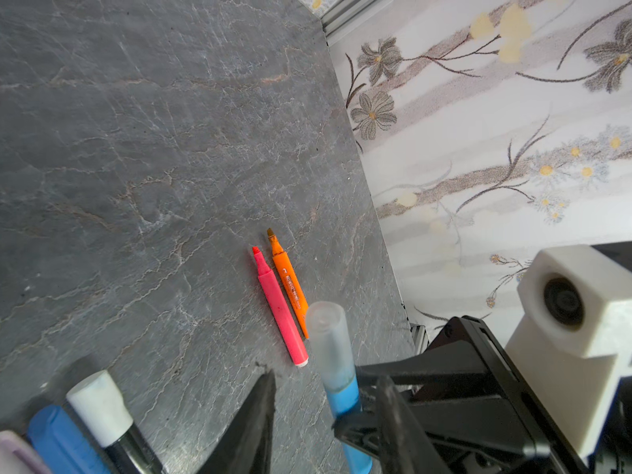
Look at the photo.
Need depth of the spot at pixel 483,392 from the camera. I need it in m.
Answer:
Roughly 0.133 m.
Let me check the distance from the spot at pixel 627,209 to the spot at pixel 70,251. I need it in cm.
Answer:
About 75.2 cm, straight-line.
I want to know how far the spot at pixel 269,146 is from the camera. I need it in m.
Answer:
Estimated at 0.310 m.
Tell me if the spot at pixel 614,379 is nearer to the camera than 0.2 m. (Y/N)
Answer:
Y.
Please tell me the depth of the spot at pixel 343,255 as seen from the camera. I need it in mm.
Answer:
Depth: 408 mm.
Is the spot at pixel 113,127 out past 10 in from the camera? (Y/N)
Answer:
N.
